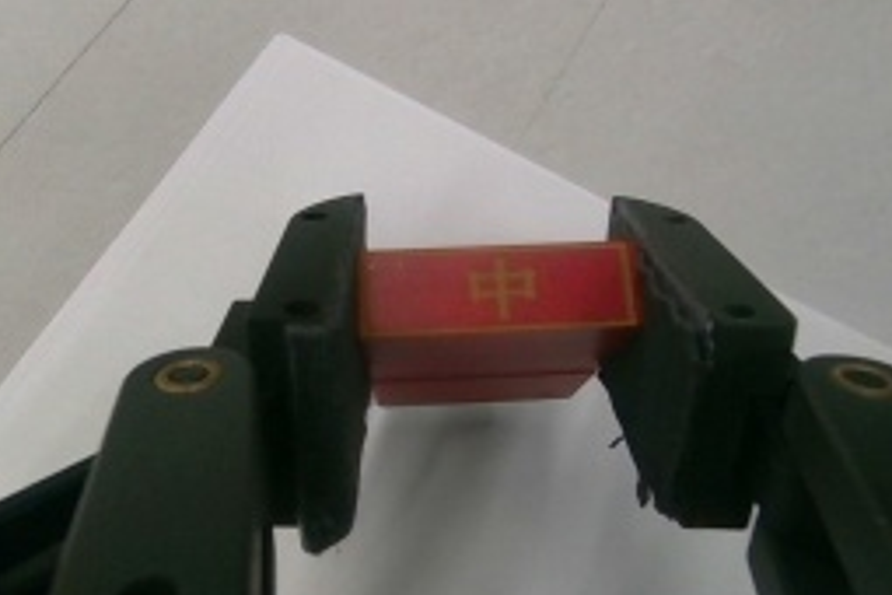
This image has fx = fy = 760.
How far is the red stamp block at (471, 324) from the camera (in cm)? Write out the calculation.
True size ≈ 3.3 cm
Edge pixels: (361, 329), (641, 317)
Apparent size = √((641 − 361)² + (329 − 317)²) = 280 px
Distance = focal length × true size / apparent size = 760 × 3.3 / 280 = 9.0 cm
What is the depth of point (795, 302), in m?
0.152
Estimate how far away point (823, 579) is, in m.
0.074
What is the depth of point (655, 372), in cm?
8.9
